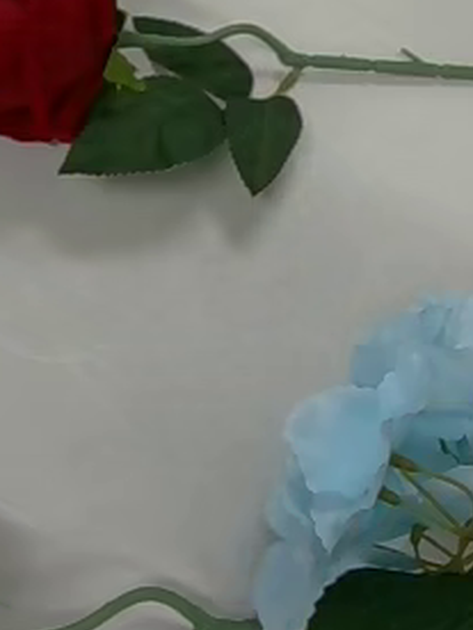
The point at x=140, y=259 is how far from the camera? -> 35.6 cm, roughly.
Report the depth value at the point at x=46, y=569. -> 31.7 cm, roughly.
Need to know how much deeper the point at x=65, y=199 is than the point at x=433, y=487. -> Looks like 6.6 cm.
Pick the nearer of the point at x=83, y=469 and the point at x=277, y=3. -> The closer one is the point at x=83, y=469.
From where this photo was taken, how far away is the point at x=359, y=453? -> Somewhere near 27.3 cm.
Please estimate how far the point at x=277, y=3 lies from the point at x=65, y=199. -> The distance is about 13.9 cm.
